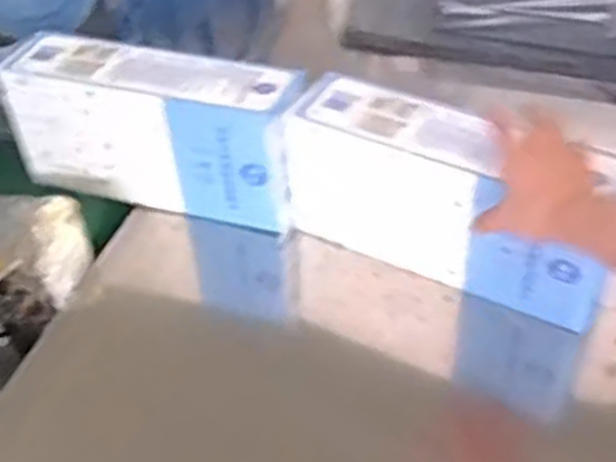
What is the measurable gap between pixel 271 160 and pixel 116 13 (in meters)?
1.044

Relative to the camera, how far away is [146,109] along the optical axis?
0.894 meters

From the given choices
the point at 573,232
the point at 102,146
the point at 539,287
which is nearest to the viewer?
the point at 573,232

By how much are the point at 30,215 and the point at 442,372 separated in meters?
0.475

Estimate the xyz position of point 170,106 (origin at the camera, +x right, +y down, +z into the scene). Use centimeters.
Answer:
(-13.7, -12.4, 88.8)

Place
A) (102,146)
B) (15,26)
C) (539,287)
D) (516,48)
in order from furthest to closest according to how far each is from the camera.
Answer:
(15,26) → (516,48) → (102,146) → (539,287)

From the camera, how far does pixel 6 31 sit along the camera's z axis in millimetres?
1910

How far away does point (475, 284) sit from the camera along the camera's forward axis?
2.884 ft

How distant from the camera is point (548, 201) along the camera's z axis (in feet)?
2.195

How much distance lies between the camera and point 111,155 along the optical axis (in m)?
0.938

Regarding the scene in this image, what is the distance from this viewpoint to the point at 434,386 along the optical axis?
98.9cm

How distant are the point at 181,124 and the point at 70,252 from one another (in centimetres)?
17.2

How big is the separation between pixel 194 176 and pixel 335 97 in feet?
0.579

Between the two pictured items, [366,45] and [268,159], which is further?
[366,45]

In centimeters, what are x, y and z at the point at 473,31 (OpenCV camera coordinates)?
(22.1, -26.6, 118.5)

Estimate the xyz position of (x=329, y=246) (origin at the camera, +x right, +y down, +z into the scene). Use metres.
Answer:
(0.023, 0.016, 0.949)

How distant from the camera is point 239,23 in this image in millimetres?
1783

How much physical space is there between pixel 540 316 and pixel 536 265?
2.47 inches

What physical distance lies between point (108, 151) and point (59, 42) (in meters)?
0.129

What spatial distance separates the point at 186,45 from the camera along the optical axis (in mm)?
1833

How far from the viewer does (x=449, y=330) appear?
0.967 m

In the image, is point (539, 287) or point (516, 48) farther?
point (516, 48)
